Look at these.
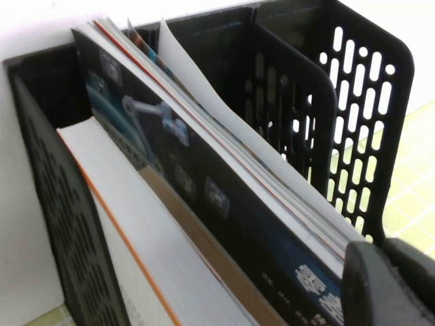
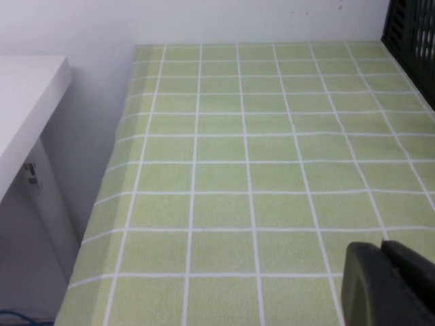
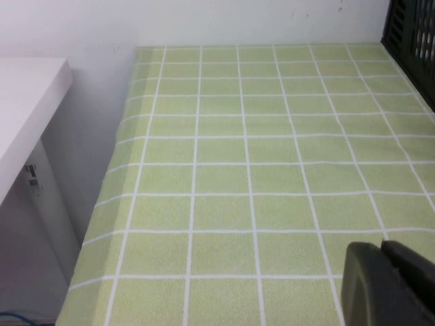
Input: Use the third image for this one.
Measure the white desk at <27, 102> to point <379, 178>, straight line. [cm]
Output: 39.0
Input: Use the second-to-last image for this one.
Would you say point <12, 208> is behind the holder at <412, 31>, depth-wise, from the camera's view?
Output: Yes.
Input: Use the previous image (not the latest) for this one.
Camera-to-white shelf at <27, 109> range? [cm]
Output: 46.6
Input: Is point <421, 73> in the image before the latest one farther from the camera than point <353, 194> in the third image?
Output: Yes.
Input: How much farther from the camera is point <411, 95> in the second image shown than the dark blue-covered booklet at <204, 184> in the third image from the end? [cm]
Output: 29.2
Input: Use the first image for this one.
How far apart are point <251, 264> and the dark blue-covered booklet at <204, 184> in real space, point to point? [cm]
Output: 4.0
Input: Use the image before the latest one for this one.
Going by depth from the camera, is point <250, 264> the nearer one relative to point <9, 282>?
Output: Yes.
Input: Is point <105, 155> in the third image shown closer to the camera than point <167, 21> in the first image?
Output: No.
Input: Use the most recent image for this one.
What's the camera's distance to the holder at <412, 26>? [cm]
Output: 49.5
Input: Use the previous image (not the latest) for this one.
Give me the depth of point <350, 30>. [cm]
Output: 57.8
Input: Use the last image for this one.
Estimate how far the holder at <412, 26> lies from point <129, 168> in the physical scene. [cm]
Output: 37.3
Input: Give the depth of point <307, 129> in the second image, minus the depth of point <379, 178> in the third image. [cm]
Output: 5.6
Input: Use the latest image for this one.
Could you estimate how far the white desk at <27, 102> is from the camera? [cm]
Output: 48.1
